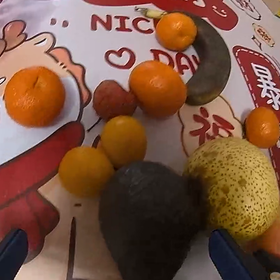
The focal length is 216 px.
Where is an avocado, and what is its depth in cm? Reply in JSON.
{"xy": [148, 222], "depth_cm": 10.2}
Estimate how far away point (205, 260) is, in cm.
15.1
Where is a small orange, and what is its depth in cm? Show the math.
Pixel: (103, 156)
Edge pixels: (70, 192), (99, 148)
Size in pixels = sqrt((99 - 70)**2 + (192 - 148)**2) = 53 px
Real size ~ 3.3 cm
Distance = focal length * real size / size in pixels = 216 * 3.3 / 53 = 13.4 cm
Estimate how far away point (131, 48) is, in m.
0.19
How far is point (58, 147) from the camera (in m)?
0.16
